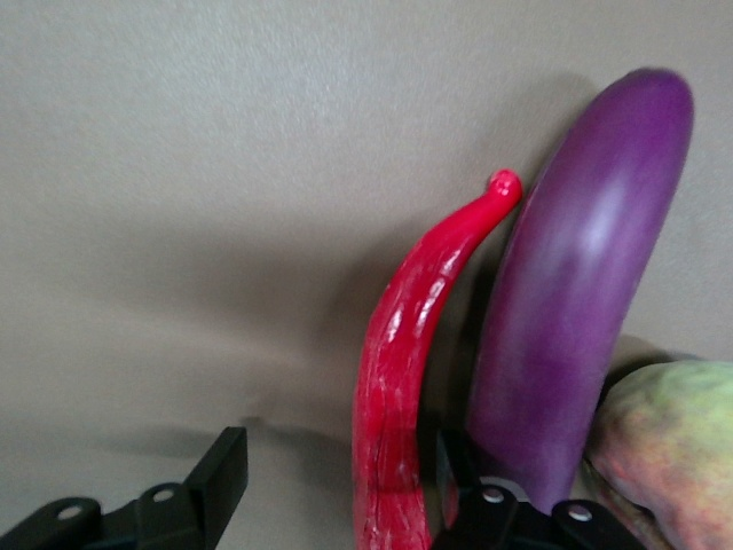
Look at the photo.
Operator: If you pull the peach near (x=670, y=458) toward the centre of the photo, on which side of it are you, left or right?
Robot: left
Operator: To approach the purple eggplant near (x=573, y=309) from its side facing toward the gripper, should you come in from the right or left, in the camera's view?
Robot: left
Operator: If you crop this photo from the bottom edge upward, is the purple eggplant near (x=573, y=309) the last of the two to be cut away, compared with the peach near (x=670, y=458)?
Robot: yes
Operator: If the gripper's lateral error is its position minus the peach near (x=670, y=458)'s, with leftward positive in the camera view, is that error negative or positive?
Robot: positive
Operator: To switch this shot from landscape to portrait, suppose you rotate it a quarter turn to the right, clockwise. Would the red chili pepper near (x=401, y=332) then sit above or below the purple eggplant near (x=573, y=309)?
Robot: above
